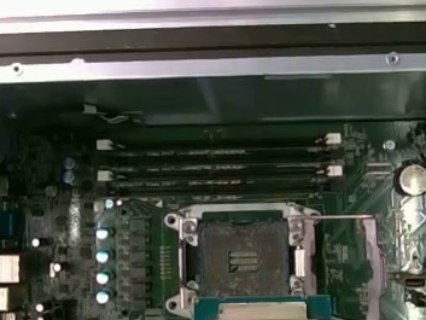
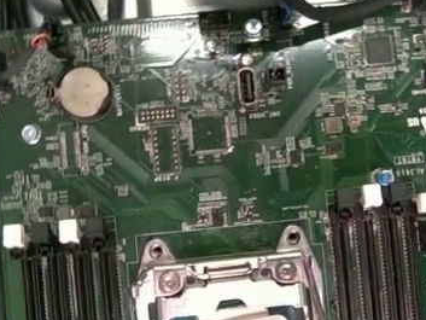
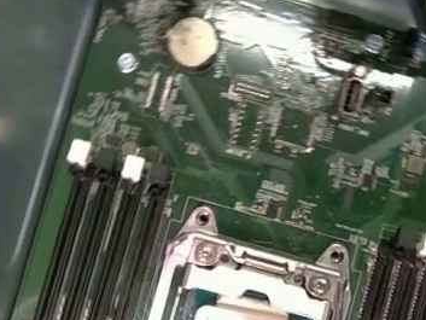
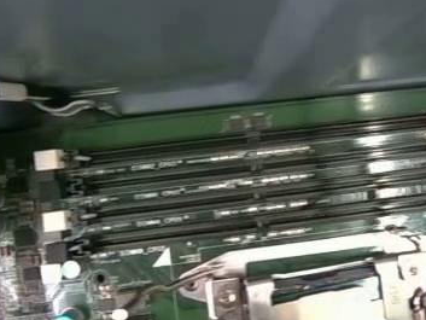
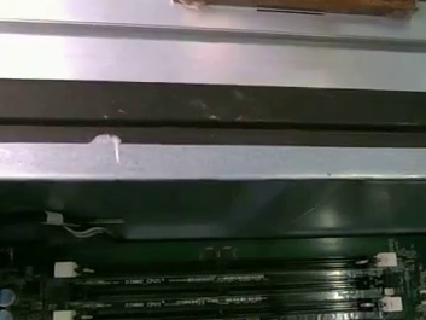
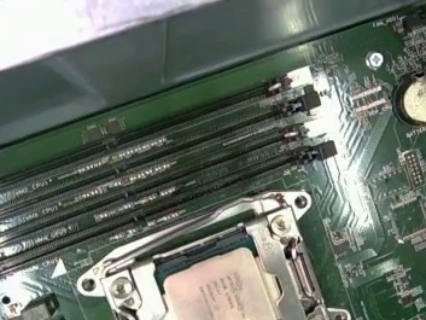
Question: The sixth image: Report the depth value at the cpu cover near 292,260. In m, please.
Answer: Maybe 0.199 m.

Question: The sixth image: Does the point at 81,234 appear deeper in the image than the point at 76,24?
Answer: yep

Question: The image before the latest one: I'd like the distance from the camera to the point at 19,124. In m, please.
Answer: That's 0.087 m.

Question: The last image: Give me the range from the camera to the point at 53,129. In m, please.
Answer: Roughly 0.192 m.

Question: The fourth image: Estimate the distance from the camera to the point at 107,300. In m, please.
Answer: Roughly 0.173 m.

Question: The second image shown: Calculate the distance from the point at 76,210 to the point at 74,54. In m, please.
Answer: approx 0.064 m

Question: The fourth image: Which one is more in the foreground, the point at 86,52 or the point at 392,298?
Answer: The nearer one is the point at 86,52.

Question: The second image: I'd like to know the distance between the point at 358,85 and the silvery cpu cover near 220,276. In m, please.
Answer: Estimated: 0.097 m.

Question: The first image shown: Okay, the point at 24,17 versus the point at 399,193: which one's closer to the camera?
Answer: The point at 399,193 is the nearer one.

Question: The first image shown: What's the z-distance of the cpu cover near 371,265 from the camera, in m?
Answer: 0.308 m from the camera.

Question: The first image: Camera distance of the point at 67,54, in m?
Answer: It's 0.180 m away.

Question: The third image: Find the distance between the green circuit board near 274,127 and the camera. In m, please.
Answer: I'd estimate 0.194 m.

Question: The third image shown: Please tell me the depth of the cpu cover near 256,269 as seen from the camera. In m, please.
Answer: I'd say 0.185 m.

